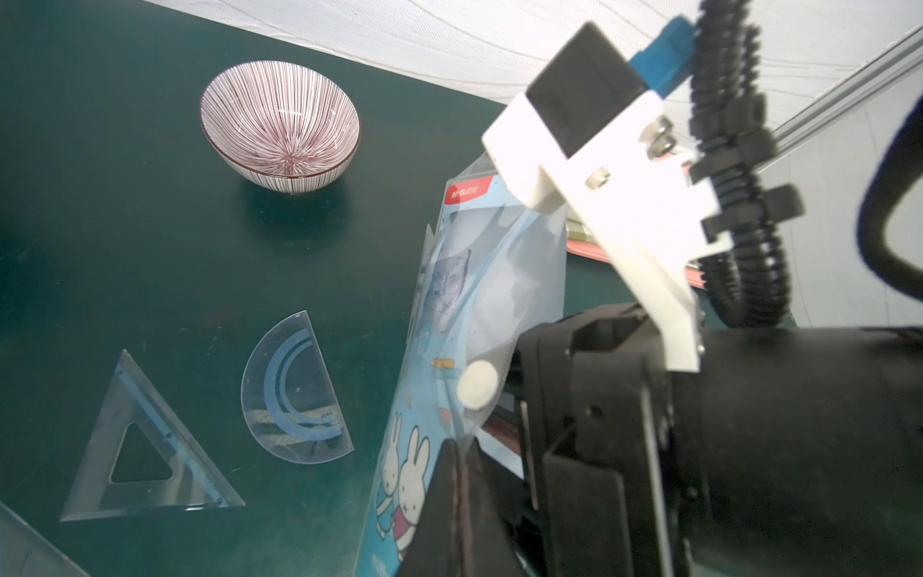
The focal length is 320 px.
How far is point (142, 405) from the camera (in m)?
0.204
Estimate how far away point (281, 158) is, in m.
0.286
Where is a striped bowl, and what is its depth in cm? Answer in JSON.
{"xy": [280, 125], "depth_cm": 29.1}
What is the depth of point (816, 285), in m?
0.494
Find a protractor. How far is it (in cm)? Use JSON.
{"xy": [294, 395], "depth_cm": 23.3}
